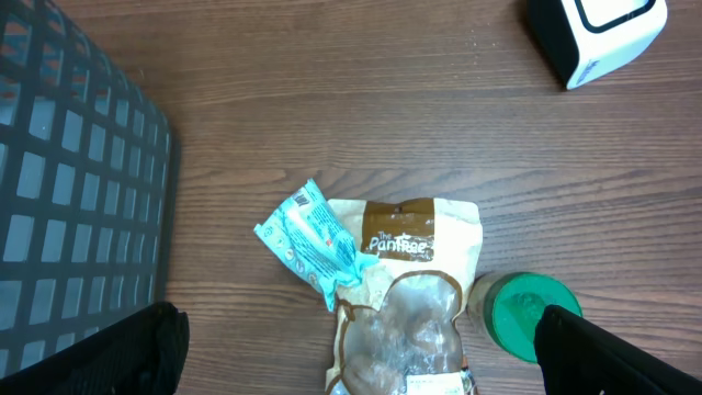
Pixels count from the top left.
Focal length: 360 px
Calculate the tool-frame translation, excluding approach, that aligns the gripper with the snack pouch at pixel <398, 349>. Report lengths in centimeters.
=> To center the snack pouch at pixel <398, 349> on the tool axis, the gripper moves 4.1 centimeters to the right and 18.4 centimeters down.
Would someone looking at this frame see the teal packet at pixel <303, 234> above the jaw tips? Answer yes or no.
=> Yes.
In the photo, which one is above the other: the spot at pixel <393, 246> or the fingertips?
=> The spot at pixel <393, 246> appears above the fingertips in the photo.
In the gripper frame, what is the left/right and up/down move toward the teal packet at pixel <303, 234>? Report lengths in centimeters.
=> It's 4.5 centimeters to the left and 10.5 centimeters down in the gripper's frame.
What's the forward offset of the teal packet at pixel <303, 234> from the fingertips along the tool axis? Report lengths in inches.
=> About 8.5 inches.
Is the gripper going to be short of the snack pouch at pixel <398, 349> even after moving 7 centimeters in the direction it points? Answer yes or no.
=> yes
